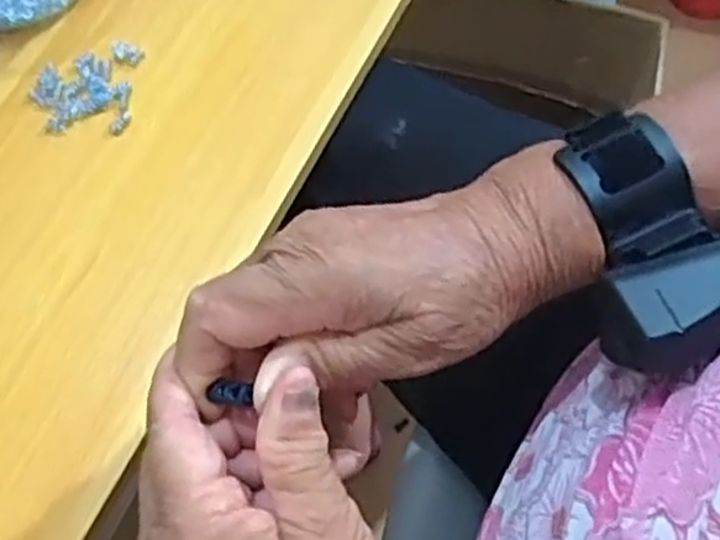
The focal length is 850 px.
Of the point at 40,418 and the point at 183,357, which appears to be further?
the point at 40,418

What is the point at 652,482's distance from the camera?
26.8 centimetres

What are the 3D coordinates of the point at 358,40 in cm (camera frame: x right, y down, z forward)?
(-0.1, -12.3, 45.7)

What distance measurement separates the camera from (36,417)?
37.4cm

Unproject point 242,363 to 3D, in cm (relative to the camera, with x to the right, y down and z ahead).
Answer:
(-4.2, 3.3, 30.1)

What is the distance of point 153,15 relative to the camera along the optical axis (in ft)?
1.525

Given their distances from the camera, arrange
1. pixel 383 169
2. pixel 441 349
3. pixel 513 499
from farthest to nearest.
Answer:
pixel 383 169 > pixel 513 499 > pixel 441 349

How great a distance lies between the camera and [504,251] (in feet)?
0.960

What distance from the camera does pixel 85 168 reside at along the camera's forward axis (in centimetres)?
42.9

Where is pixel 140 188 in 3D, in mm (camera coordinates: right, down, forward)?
(-111, -41, 424)

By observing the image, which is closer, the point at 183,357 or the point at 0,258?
the point at 183,357

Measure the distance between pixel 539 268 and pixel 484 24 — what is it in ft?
2.032

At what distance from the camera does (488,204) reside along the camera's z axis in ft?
0.987

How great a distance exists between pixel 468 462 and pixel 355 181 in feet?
0.579

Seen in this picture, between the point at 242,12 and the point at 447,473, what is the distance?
0.932 feet

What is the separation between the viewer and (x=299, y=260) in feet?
0.906

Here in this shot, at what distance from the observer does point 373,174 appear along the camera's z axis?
1.462ft

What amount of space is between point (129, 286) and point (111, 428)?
69mm

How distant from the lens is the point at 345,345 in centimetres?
28.1

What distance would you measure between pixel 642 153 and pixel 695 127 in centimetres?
2.3

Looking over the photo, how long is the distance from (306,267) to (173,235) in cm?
15.8

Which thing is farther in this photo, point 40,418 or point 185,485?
point 40,418

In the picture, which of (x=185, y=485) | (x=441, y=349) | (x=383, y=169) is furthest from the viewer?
(x=383, y=169)
